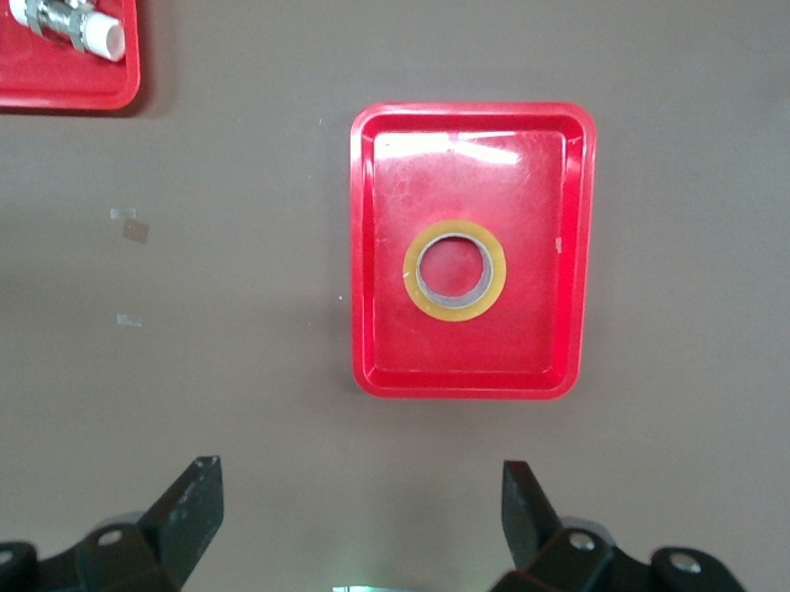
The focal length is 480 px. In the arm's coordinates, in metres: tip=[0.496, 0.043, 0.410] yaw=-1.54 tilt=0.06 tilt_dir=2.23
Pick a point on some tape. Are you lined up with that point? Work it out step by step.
Tape: at (453, 308)
Spot straight below the gripper: (401, 296)
Gap right in the image ≈ 0.060 m
Gap up in the image ≈ -0.009 m
Image right, in the arm's axes = (cos(yaw), sin(yaw)) = (cos(-1.54), sin(-1.54)) = (0.031, -1.000)
Image up, in the arm's axes = (-sin(yaw), cos(yaw)) = (1.000, 0.031)
Move = gap right * image right + gap up * image up = 0.060 * (0.031, -1.000) + (-0.009) * (1.000, 0.031) = (-0.007, -0.060) m
Target = tip + move = (0.496, 0.043) + (-0.007, -0.060) = (0.489, -0.017) m
Length of the move = sqrt((-0.007)^2 + (-0.060)^2) = 0.060 m
Lined up (within 0.02 m)? 0.060 >= 0.02, so no
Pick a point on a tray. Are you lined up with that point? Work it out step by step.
Tray: at (503, 169)
Spot straight below the gripper: (401, 296)
Gap right in the image ≈ 0.118 m
Gap up in the image ≈ 0.145 m
Image right, in the arm's axes = (cos(yaw), sin(yaw)) = (cos(-1.54), sin(-1.54)) = (0.031, -1.000)
Image up, in the arm's axes = (-sin(yaw), cos(yaw)) = (1.000, 0.031)
Move = gap right * image right + gap up * image up = 0.118 * (0.031, -1.000) + 0.145 * (1.000, 0.031) = (0.149, -0.114) m
Target = tip + move = (0.496, 0.043) + (0.149, -0.114) = (0.645, -0.071) m
Length of the move = sqrt(0.149^2 + (-0.114)^2) = 0.188 m
Lined up (within 0.02 m)? 0.188 >= 0.02, so no
